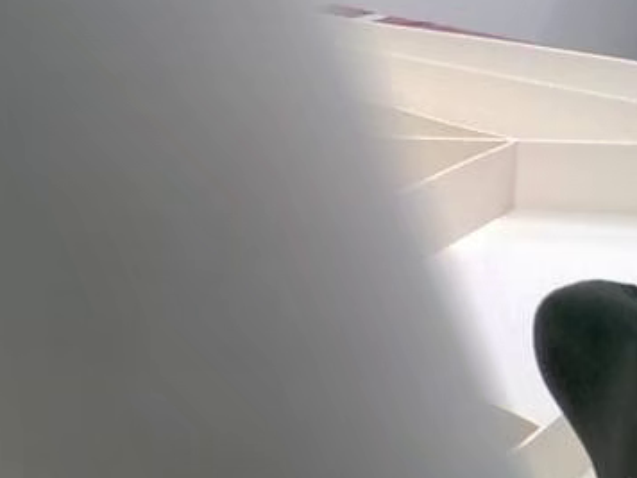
[request] Is the point at (594, 287) at less than 5 centimeters from the camera? Answer yes or no.
[reply] No.
[request] What's the camera depth reading for the point at (170, 443)? Tell me briefly.
[reply] Along the camera's viewing axis, the point at (170, 443) is 6.0 centimeters out.
[request] How far does the point at (594, 287) sit from the point at (101, 281)? Tell me briefly.
[reply] From the point at (101, 281) to the point at (594, 287) it is 7.2 centimeters.
[request] Taking depth into account, what's the distance between the point at (6, 142) and the point at (310, 387)? Tell me briefly.
[reply] A string stretched from the point at (6, 142) to the point at (310, 387) would measure 3.2 centimeters.
[request] Distance of the point at (45, 384) from the lens? Tell me briefly.
[reply] The z-distance from the camera to the point at (45, 384) is 5.9 centimeters.
